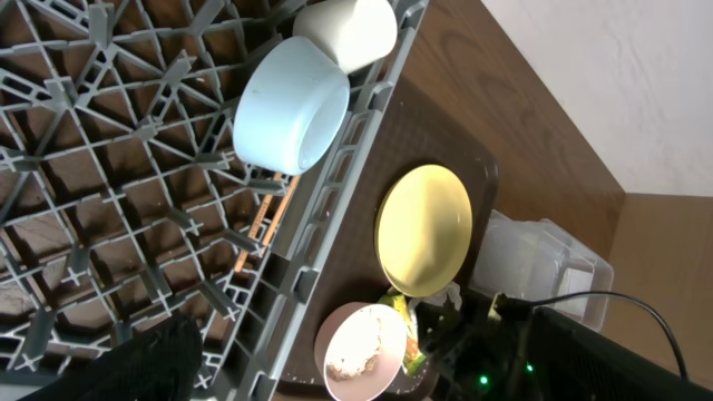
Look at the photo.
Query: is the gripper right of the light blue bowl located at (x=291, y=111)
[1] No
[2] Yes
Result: 2
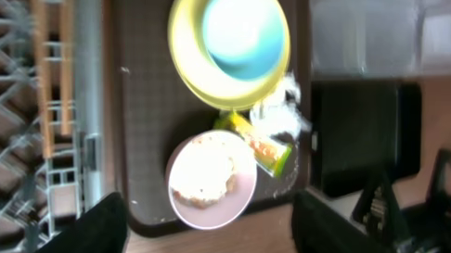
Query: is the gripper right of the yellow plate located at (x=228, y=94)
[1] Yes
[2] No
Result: 2
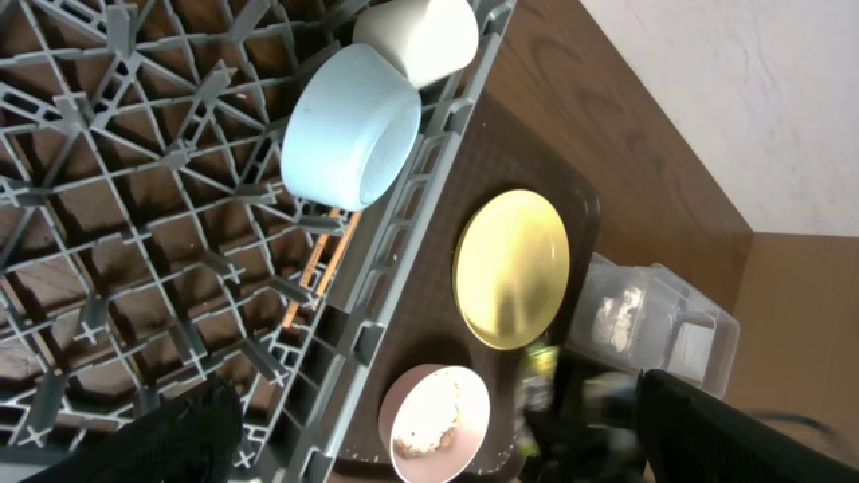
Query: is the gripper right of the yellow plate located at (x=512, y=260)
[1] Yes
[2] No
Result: 2
